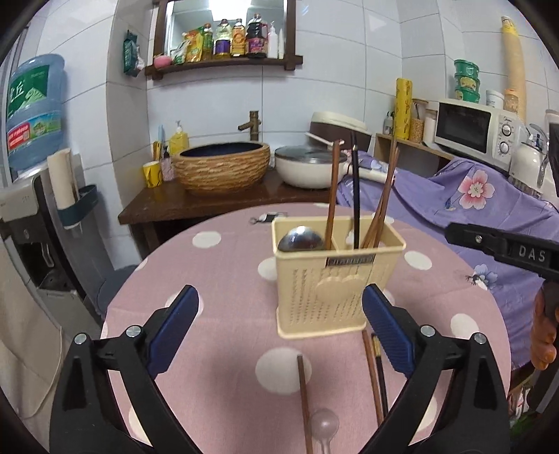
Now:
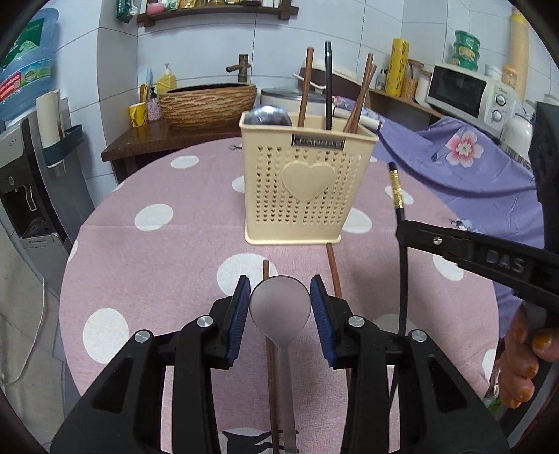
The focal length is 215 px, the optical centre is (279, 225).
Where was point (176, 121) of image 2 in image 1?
[193, 187]
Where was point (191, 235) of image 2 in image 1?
[225, 330]
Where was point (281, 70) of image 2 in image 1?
[291, 124]
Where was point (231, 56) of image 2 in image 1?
[241, 112]
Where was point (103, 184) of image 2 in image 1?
[122, 245]
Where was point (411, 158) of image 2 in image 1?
[425, 209]
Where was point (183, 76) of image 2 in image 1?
[195, 133]
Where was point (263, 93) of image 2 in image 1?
[277, 155]
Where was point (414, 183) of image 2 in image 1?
[431, 241]
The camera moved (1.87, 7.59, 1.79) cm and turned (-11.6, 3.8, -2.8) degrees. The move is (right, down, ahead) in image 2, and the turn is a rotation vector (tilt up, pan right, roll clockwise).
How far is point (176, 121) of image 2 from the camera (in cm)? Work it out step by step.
Same point in image 1: (193, 187)
Lens distortion: too large to triangulate
Estimated depth ≈ 62.3 cm
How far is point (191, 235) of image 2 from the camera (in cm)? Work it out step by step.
Same point in image 1: (225, 330)
Lens distortion: too large to triangulate
Estimated depth ≈ 28.3 cm
